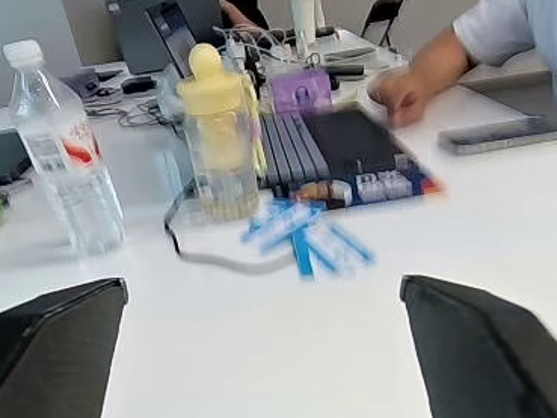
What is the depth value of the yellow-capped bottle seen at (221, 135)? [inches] Approx. 20.3 inches
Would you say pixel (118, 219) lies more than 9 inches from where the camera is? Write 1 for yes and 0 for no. 1
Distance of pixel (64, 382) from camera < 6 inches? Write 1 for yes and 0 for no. 1
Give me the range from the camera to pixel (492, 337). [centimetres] Approx. 6.5 centimetres
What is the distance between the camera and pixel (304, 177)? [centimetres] Approx. 61.4 centimetres
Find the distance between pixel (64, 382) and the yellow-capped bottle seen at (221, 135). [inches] Approx. 18.0 inches
